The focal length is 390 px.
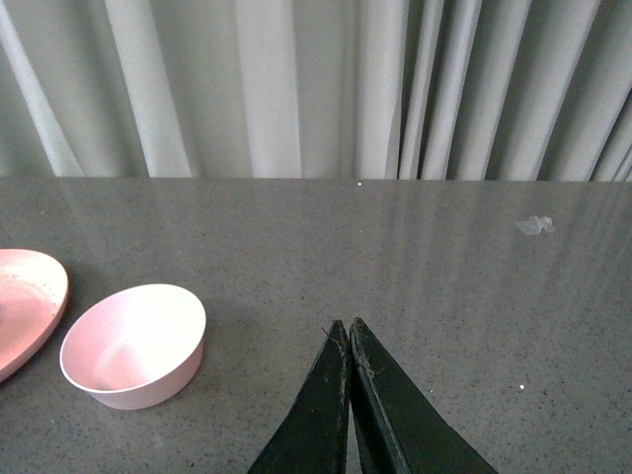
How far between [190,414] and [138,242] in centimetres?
28.7

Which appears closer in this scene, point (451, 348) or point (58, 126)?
point (451, 348)

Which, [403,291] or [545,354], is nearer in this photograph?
[545,354]

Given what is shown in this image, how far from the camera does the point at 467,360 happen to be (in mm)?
364

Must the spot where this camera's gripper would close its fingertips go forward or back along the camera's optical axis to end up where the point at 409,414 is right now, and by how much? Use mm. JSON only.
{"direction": "back", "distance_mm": 33}

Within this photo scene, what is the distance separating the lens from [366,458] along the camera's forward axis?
82 millimetres

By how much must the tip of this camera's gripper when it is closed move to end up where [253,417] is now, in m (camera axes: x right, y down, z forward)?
(-0.059, 0.120, 0.218)

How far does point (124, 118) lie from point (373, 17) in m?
0.447

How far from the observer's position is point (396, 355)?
1.215ft

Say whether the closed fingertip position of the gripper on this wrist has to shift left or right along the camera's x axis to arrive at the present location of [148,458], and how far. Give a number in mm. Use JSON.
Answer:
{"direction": "left", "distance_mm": 133}

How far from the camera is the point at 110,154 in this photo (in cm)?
70.1

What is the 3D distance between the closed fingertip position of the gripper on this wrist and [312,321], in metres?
0.312

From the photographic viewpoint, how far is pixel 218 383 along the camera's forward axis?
1.131 feet

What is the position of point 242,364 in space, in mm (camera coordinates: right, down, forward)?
(-68, 113, 361)

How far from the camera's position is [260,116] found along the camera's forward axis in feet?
2.083

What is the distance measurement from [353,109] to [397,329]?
38.7 centimetres

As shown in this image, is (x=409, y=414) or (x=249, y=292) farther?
(x=249, y=292)

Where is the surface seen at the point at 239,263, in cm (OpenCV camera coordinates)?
(-9.6, 2.7, 49.0)

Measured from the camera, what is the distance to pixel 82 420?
316mm

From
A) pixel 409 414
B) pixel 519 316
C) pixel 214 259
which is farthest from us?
pixel 214 259

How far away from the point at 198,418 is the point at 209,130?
502mm

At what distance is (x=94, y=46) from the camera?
0.607 m

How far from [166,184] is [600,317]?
64.7 centimetres

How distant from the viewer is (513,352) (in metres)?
0.373

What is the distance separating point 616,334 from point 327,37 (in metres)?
0.513

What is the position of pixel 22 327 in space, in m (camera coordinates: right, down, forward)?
(-0.298, 0.087, 0.394)

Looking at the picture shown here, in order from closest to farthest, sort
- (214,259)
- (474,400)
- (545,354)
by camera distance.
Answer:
(474,400)
(545,354)
(214,259)
